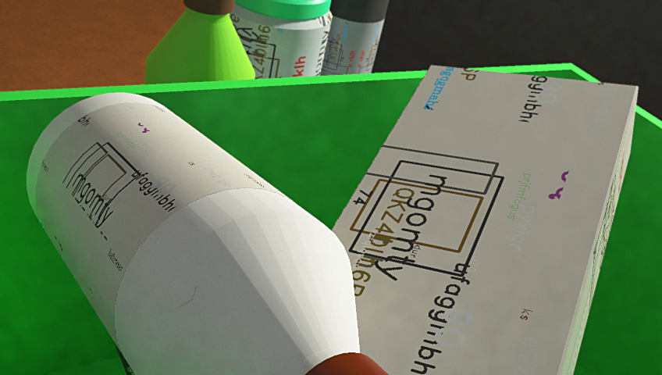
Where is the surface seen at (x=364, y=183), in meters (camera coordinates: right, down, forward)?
(0.014, -0.001, 0.307)

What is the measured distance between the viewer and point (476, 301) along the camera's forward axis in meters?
0.252

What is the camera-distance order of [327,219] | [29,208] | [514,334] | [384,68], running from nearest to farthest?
[514,334], [29,208], [327,219], [384,68]

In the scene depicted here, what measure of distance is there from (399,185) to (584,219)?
0.073m

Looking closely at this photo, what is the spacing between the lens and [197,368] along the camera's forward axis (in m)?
0.186

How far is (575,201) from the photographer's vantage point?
279mm

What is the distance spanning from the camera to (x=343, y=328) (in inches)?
7.47

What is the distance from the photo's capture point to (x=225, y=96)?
0.352 meters

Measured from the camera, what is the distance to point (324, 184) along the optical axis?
0.418 meters

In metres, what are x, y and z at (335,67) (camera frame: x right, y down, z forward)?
(0.004, -0.103, 0.639)

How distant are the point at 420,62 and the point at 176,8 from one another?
1.726 m

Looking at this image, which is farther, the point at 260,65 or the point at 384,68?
the point at 384,68

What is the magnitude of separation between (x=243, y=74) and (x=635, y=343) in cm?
28.9

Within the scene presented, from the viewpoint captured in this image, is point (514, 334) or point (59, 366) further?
point (59, 366)

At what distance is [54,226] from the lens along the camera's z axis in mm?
257

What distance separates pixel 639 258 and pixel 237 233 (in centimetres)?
32.2

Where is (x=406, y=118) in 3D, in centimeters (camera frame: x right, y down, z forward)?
(3.4, -3.1, 33.5)

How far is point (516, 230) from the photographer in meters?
0.273

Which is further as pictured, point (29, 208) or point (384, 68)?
point (384, 68)

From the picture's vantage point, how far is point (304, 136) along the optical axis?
15.35 inches

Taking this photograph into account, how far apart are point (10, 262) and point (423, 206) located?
19.6 centimetres

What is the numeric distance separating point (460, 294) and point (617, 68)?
0.748m

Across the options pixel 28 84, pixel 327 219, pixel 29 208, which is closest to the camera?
pixel 29 208
